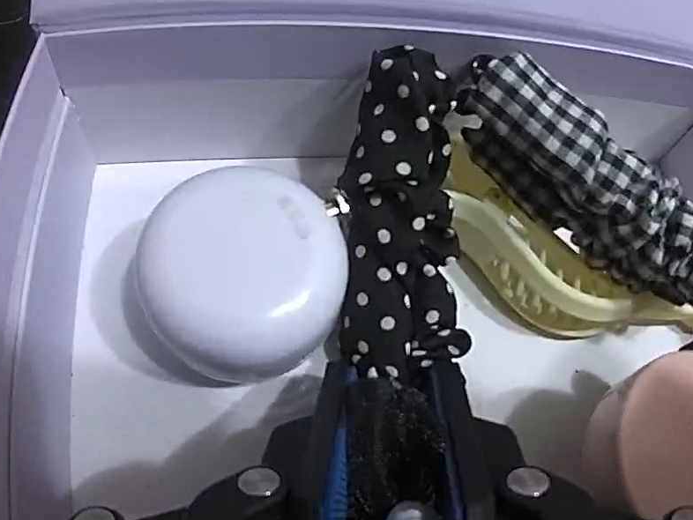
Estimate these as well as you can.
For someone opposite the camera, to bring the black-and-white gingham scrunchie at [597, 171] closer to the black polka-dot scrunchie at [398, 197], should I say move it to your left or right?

Right.

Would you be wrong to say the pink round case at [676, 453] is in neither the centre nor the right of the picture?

Yes.

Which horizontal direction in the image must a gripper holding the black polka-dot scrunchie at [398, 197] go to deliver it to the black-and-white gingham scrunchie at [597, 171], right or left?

Right.

